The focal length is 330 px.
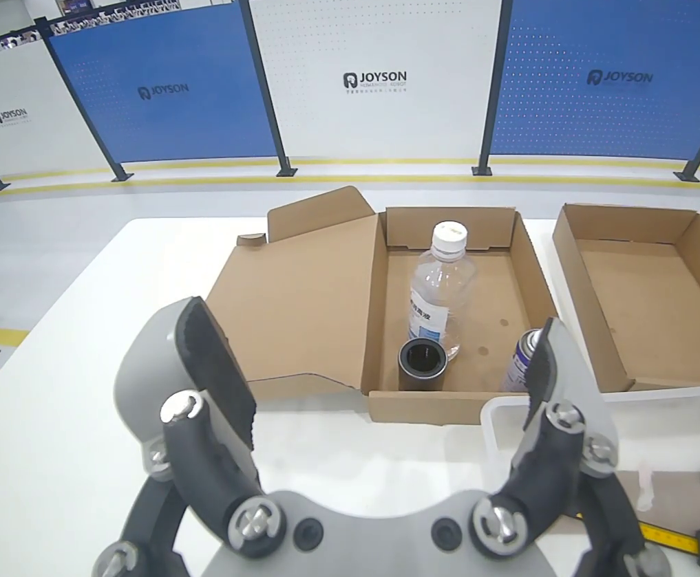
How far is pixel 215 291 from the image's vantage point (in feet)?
1.754

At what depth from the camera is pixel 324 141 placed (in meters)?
2.443

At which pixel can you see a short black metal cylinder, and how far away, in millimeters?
[421,364], 346 millimeters

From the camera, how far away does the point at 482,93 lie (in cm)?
201.7

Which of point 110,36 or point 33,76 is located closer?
point 110,36

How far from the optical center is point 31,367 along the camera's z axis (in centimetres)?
47.8

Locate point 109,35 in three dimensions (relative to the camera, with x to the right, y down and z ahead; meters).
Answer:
(-1.547, -1.622, 2.138)

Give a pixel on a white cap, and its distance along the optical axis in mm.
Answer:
(449, 238), 282 mm

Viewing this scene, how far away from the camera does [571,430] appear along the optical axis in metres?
0.073

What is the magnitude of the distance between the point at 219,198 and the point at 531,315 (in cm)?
243.3

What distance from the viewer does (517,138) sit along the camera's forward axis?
2.160 metres

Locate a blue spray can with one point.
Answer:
[521,358]

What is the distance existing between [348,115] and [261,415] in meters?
2.314

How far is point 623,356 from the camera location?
0.372 meters

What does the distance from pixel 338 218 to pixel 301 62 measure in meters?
2.050

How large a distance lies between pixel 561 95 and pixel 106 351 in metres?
2.546

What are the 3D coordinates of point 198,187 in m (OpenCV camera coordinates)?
(-1.158, -0.773, 2.611)

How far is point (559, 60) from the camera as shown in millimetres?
1802

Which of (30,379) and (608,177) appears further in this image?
(608,177)

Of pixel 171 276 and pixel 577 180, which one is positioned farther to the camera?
pixel 577 180
